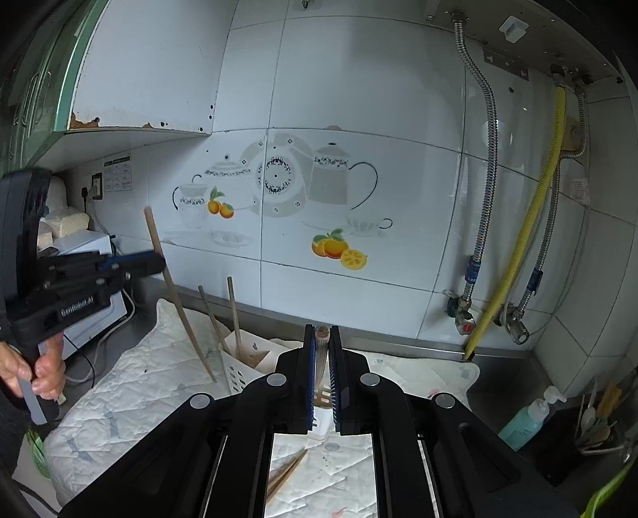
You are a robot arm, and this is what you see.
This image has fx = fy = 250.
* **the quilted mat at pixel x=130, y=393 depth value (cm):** 34.1
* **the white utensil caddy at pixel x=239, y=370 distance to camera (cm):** 33.5
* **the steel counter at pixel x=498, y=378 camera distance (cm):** 41.2
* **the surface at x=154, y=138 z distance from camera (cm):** 34.7
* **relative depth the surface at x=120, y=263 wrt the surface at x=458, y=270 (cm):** -24.4
